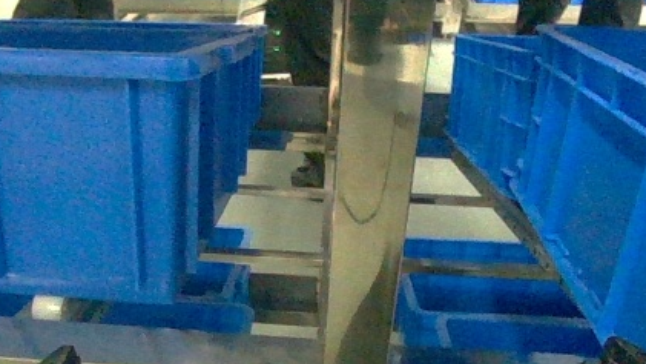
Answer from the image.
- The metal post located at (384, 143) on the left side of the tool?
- nope
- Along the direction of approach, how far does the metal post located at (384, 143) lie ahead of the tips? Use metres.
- Approximately 0.209 metres.
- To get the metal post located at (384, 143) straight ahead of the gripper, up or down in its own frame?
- It's down in the gripper's frame.
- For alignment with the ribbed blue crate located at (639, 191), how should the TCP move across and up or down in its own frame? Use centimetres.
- Shift 19.9 centimetres right and 10.4 centimetres down.
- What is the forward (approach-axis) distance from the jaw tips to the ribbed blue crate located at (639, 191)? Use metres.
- I'd say 0.245 metres.
